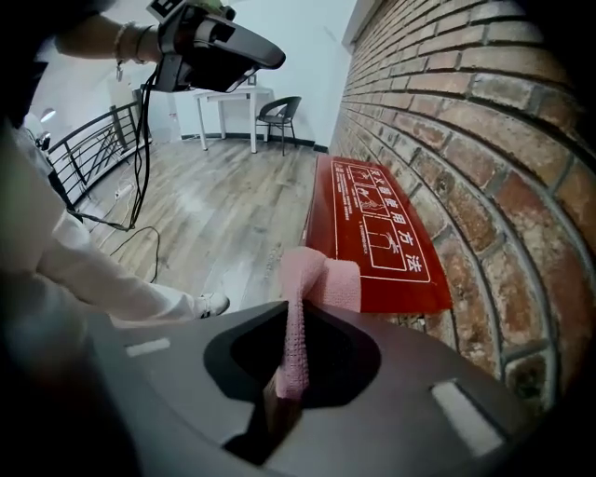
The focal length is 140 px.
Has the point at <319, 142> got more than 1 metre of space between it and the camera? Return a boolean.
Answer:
True
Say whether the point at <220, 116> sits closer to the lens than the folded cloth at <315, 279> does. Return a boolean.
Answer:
False
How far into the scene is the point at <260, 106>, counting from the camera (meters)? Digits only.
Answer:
1.51
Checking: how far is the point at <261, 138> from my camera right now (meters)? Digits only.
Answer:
1.91
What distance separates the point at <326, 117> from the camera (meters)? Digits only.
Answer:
1.51
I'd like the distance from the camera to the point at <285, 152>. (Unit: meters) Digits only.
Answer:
1.69
